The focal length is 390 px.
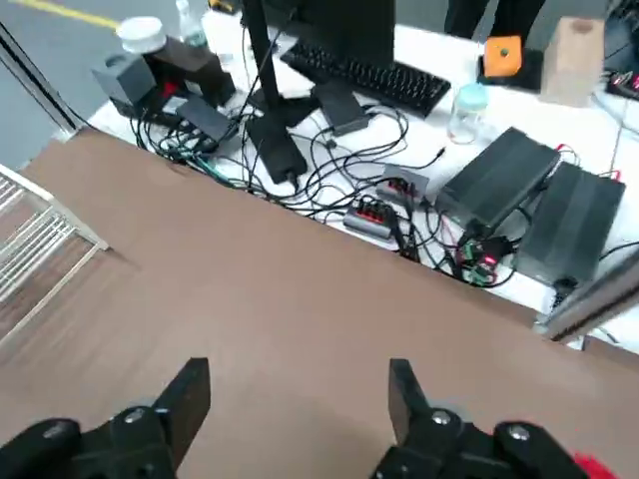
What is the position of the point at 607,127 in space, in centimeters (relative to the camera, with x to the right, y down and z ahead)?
(64.1, -26.4, 85.9)

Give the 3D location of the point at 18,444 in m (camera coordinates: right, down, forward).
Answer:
(-0.071, 0.047, 0.091)

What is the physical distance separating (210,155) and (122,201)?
0.22 metres

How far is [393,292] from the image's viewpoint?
0.70m

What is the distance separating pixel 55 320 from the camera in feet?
2.36

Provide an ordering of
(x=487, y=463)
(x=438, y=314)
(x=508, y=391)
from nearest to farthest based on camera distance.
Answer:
(x=487, y=463) < (x=508, y=391) < (x=438, y=314)

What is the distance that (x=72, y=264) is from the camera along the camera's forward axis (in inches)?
30.55

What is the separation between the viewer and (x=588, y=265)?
25.45 inches

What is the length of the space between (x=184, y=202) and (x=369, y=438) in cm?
59.2

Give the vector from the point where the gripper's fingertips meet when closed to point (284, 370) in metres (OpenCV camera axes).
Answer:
(-0.053, 0.159, 0.487)

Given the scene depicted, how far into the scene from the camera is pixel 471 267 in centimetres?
70.9

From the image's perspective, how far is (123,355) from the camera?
0.68 m

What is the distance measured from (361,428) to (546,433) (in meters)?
0.55

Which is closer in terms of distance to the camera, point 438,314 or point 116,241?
point 438,314

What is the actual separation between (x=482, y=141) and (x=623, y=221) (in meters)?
0.32

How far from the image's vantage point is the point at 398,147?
877 mm

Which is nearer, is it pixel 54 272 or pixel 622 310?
pixel 622 310

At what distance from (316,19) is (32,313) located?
0.79 meters

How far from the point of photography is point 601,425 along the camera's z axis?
56.7cm

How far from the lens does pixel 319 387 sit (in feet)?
2.05

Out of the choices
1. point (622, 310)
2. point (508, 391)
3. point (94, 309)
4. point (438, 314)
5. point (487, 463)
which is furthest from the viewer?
point (94, 309)

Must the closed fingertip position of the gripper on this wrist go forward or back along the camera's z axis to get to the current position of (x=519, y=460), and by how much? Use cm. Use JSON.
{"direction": "back", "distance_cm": 7.1}

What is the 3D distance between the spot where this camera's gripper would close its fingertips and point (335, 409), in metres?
0.50

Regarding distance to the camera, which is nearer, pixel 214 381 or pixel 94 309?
pixel 214 381

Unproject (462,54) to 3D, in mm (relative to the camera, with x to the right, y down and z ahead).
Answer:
(377, -507, 1023)

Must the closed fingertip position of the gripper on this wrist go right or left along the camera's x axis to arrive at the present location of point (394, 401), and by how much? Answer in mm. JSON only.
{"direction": "right", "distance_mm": 32}

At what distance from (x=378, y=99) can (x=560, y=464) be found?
0.96m
